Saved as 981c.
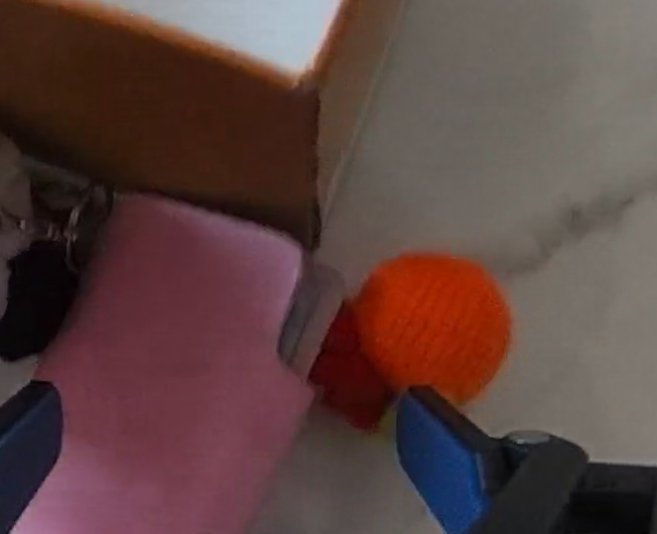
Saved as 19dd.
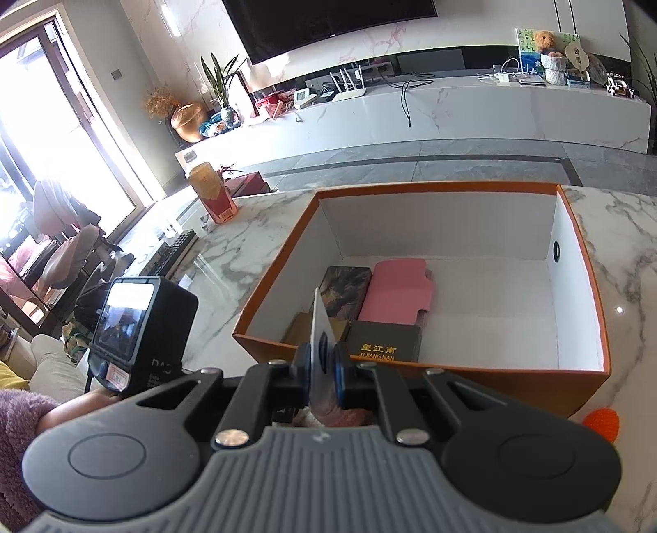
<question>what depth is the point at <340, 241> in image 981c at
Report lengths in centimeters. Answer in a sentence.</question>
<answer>Measured from the camera, the point at <340, 241> in image 981c is 23.0 cm away.</answer>
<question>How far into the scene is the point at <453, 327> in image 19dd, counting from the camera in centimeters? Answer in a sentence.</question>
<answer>From the lens, the point at <453, 327> in image 19dd is about 34.0 cm away.</answer>
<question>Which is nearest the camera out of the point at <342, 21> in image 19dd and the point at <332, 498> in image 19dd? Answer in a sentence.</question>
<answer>In the comparison between the point at <342, 21> in image 19dd and the point at <332, 498> in image 19dd, the closer to the camera is the point at <332, 498> in image 19dd.</answer>
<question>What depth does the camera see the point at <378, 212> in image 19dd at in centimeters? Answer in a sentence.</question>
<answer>The point at <378, 212> in image 19dd sits 40.8 cm from the camera.</answer>
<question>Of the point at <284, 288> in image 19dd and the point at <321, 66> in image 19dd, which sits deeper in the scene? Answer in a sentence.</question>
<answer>Of the point at <284, 288> in image 19dd and the point at <321, 66> in image 19dd, the more remote from the camera is the point at <321, 66> in image 19dd.</answer>
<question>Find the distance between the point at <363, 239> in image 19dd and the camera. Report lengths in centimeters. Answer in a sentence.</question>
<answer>From where the picture was taken, the point at <363, 239> in image 19dd is about 44.7 cm away.</answer>
